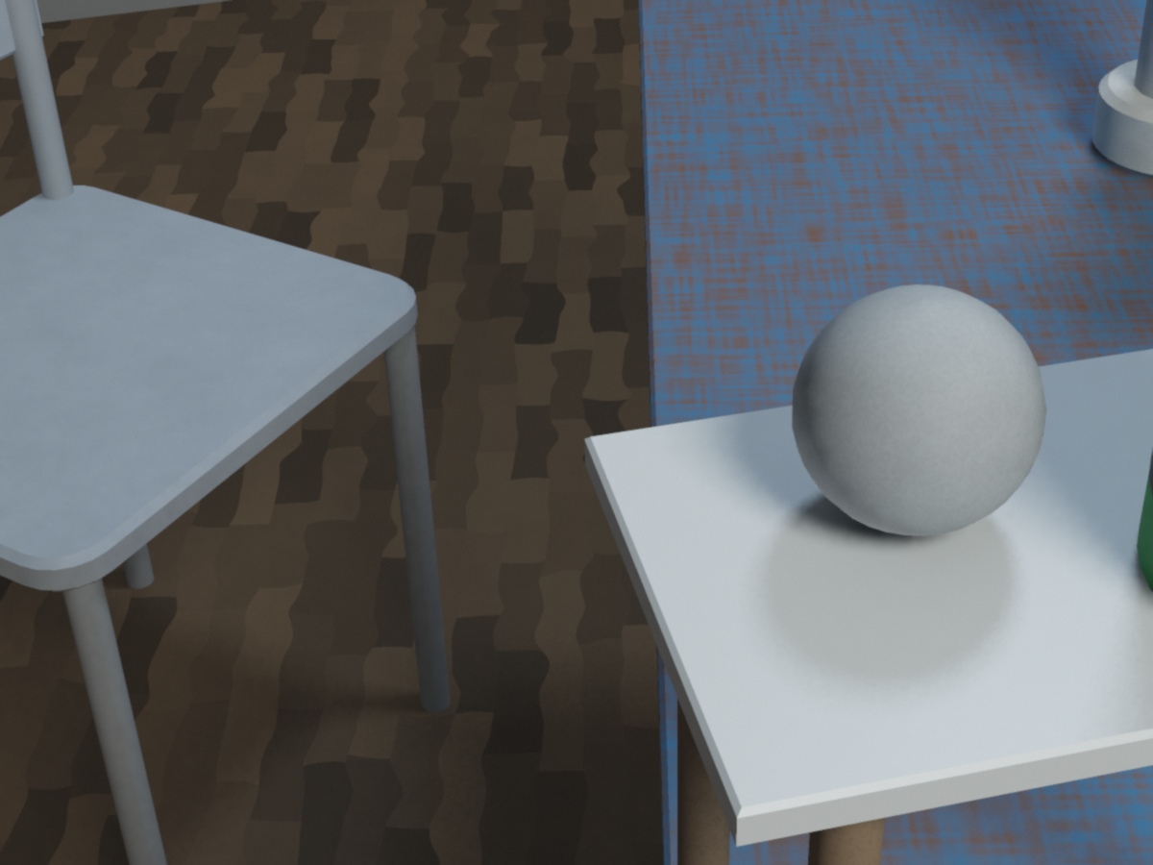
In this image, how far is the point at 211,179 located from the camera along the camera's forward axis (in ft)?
8.990

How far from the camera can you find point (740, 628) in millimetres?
310

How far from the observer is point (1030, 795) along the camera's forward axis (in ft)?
1.970

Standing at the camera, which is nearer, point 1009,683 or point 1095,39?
point 1009,683

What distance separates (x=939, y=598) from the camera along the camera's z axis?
0.314m

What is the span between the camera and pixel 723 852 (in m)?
0.409

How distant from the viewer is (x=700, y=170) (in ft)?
3.148

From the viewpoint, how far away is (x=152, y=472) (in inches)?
53.65

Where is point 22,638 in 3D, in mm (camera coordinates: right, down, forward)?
(-565, 210, 1918)

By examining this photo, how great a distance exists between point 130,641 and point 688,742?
160.0cm

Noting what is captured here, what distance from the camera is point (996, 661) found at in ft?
0.987

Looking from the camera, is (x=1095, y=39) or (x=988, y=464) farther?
(x=1095, y=39)

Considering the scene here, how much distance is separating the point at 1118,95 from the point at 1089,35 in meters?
0.161

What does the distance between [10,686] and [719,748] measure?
5.542 ft

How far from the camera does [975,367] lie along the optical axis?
30.2 centimetres

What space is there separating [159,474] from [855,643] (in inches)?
43.73

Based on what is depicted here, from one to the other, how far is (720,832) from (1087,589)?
121 millimetres

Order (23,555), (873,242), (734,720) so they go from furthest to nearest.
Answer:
(23,555)
(873,242)
(734,720)

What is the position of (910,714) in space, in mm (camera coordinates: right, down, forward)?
(52, 44, 292)

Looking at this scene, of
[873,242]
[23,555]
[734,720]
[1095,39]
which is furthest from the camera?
[23,555]

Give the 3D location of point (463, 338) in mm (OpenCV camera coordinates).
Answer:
(-142, -118, 2362)

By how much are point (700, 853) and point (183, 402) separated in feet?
3.564
